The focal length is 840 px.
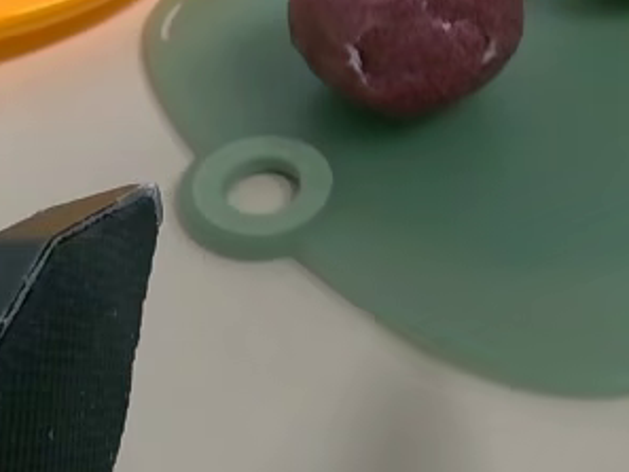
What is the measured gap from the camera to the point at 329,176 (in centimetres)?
20.7

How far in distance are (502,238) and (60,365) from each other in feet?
0.444

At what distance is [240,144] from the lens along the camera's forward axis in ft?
0.704

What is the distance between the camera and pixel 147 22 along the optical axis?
258 mm

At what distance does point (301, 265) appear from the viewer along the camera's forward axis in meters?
0.192

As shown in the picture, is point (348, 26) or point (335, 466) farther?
point (348, 26)

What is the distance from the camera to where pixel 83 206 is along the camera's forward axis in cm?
9.2

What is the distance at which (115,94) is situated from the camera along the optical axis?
9.30 inches

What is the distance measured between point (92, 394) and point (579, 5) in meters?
0.224

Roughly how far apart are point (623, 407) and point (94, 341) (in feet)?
0.386

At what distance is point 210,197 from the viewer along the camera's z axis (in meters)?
0.203

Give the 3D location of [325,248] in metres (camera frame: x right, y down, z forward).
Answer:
(0.003, 0.003, 0.194)

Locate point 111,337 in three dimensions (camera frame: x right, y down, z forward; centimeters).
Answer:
(-2.0, 1.0, 8.8)

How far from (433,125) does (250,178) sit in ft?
0.165

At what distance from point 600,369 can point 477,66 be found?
79 mm

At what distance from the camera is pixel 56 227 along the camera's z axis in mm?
81

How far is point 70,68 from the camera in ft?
0.805

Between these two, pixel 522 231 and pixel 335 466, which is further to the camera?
pixel 522 231

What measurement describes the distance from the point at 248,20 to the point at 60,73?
2.28 inches

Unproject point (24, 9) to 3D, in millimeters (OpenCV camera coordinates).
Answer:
(-84, -66, 242)

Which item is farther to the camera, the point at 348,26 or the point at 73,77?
the point at 73,77

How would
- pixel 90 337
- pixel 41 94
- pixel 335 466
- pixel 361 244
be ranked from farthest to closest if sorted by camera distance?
pixel 41 94 → pixel 361 244 → pixel 335 466 → pixel 90 337

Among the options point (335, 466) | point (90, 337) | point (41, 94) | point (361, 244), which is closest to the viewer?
point (90, 337)
